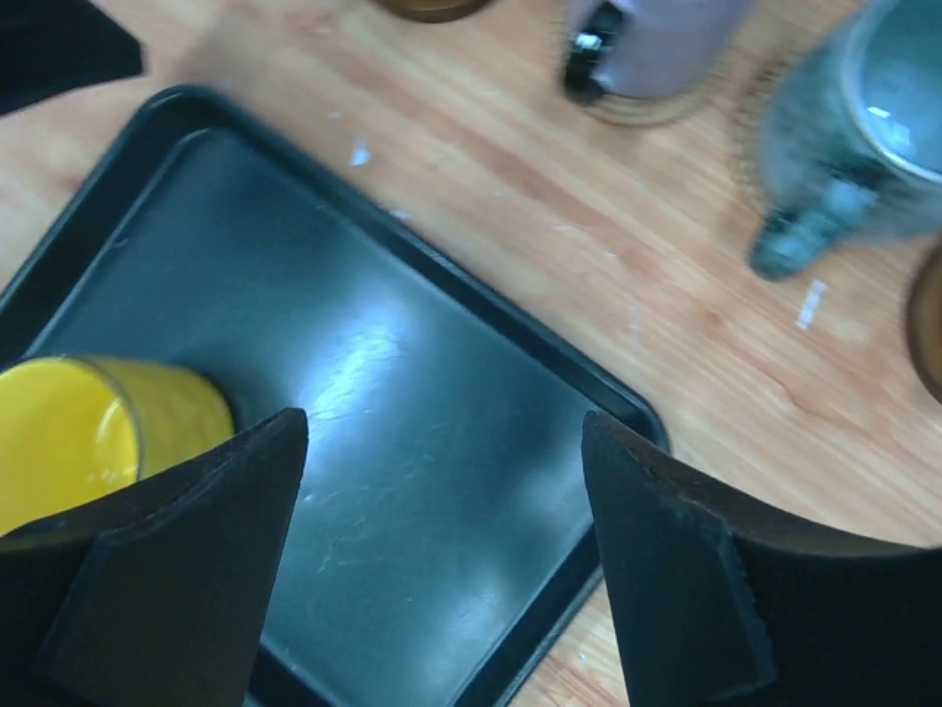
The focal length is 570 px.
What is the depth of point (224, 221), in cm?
32.5
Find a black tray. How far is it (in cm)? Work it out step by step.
Pixel: (214, 254)
Edges: (36, 248), (559, 630)
Size in the image = sqrt((559 - 36)^2 + (630 - 248)^2) = 648 px
Physical size ≈ 34.0 cm
Distance = focal length * physical size / size in the image = 570 * 34.0 / 648 = 29.9 cm
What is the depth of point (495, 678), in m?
0.283
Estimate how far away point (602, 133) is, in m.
0.307
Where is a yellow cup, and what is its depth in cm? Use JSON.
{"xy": [90, 426], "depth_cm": 30.3}
